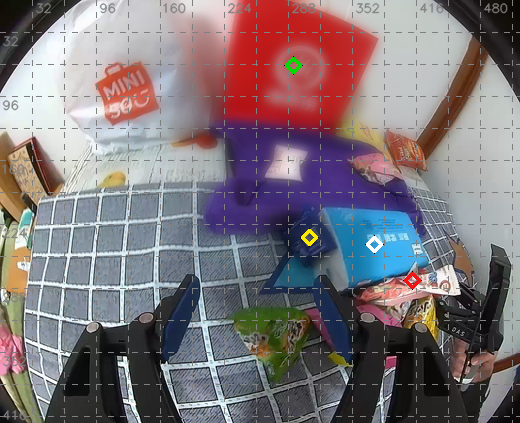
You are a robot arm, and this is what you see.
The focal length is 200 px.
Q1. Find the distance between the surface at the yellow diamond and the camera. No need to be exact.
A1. 197 mm.

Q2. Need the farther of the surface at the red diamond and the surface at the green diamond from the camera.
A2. The surface at the green diamond.

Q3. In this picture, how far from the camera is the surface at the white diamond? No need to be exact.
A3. 181 mm.

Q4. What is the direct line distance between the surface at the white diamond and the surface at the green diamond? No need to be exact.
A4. 290 mm.

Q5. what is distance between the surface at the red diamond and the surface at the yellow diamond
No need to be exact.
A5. 122 mm.

